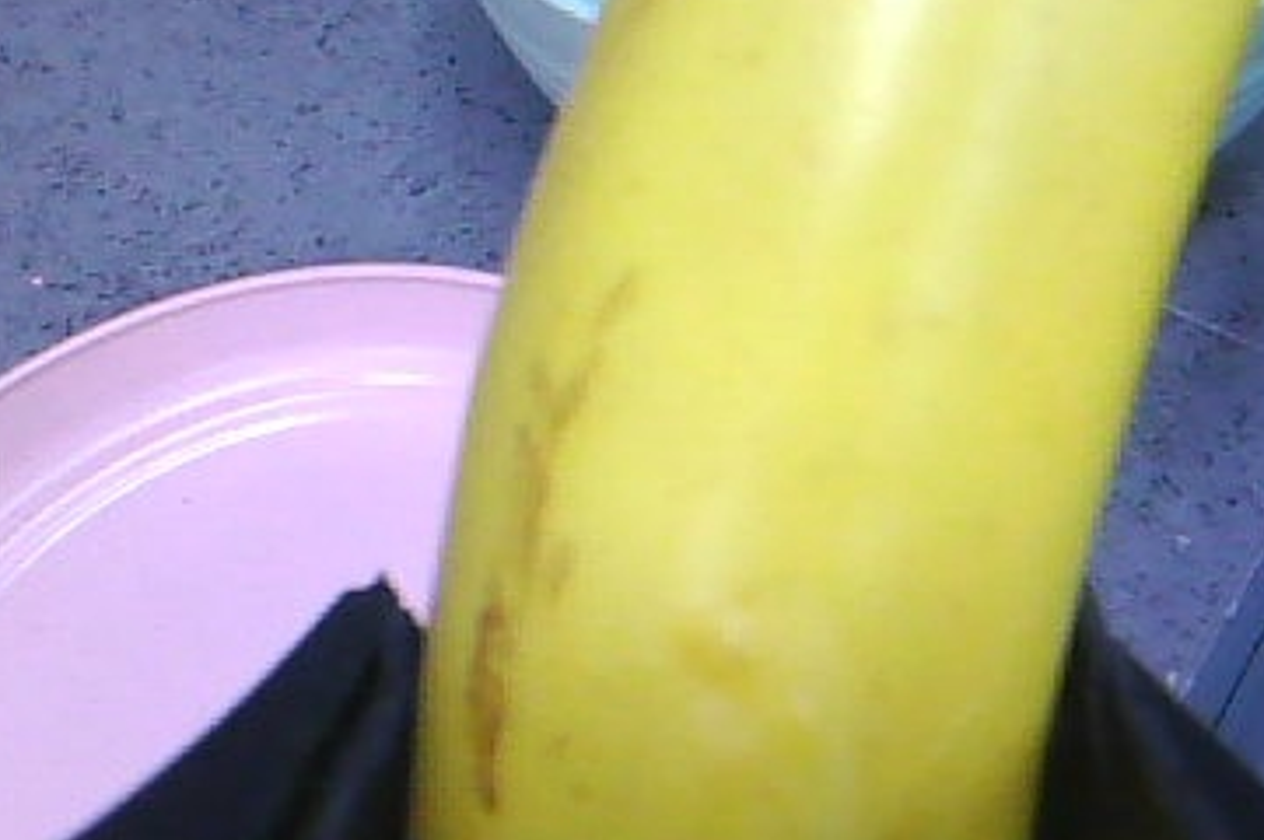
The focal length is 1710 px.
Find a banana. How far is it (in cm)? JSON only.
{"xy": [877, 152], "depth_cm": 8.8}
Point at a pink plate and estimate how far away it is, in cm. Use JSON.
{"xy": [92, 554], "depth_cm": 33.0}
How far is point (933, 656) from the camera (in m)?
0.091
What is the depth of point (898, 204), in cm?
8.8
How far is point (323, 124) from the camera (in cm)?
40.6
